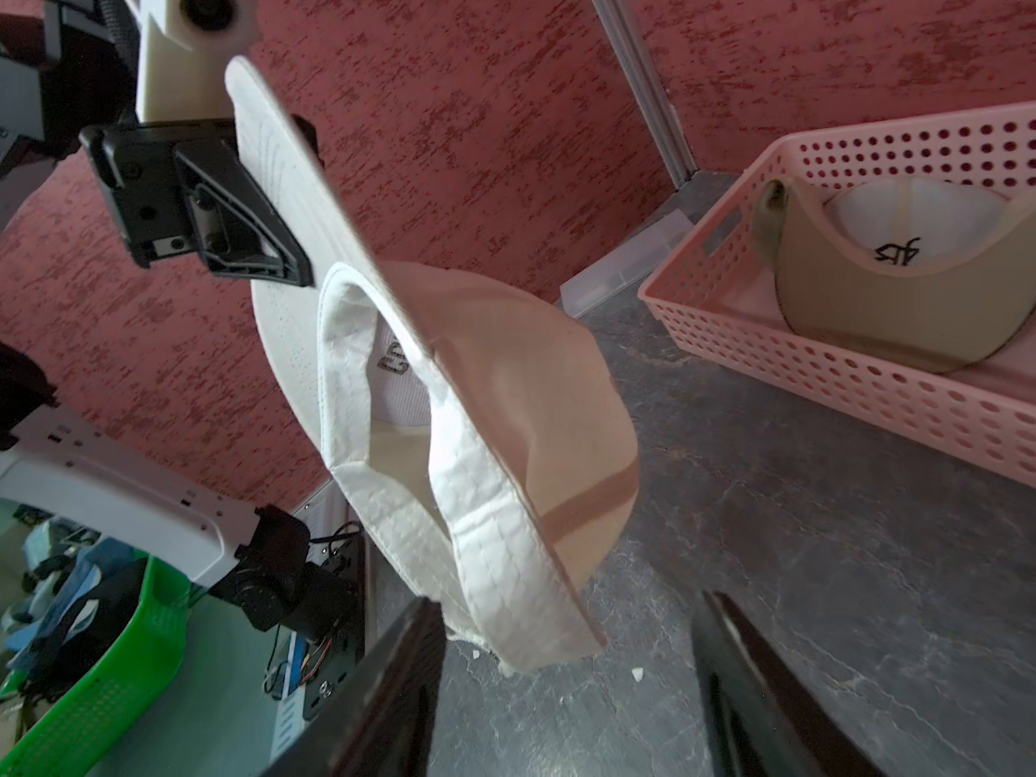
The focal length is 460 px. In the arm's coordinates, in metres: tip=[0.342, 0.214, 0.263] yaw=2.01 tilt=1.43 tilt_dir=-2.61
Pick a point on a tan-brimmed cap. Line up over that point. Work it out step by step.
Tan-brimmed cap: pixel (905, 282)
Where the gripper would land: below the picture
Offset right in the picture: about 0.194 m
Offset up in the picture: about 0.280 m
Picture right, in the arm's axes = (cos(yaw), sin(yaw)) = (cos(2.01), sin(2.01)) = (-0.425, 0.905)
Picture up, in the arm's axes = (-sin(yaw), cos(yaw)) = (-0.905, -0.425)
Move = offset right * picture right + offset up * picture up = 0.194 * (-0.425, 0.905) + 0.280 * (-0.905, -0.425) = (-0.336, 0.057) m
New position = tip + move = (0.342, 0.214) + (-0.336, 0.057) = (0.006, 0.271) m
Distance to move = sqrt((-0.336)^2 + 0.057^2) = 0.341 m
Lined up before the move (within 0.02 m)? 0.341 >= 0.02, so no
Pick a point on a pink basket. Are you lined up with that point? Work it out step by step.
Pink basket: pixel (905, 386)
Where the gripper would land: below the picture
Offset right in the picture: about 0.135 m
Offset up in the picture: about 0.170 m
Picture right, in the arm's axes = (cos(yaw), sin(yaw)) = (cos(2.01), sin(2.01)) = (-0.425, 0.905)
Picture up, in the arm's axes = (-sin(yaw), cos(yaw)) = (-0.905, -0.425)
Move = offset right * picture right + offset up * picture up = 0.135 * (-0.425, 0.905) + 0.170 * (-0.905, -0.425) = (-0.211, 0.050) m
New position = tip + move = (0.342, 0.214) + (-0.211, 0.050) = (0.131, 0.264) m
Distance to move = sqrt((-0.211)^2 + 0.050^2) = 0.217 m
Lined up (within 0.02 m)? 0.217 >= 0.02, so no
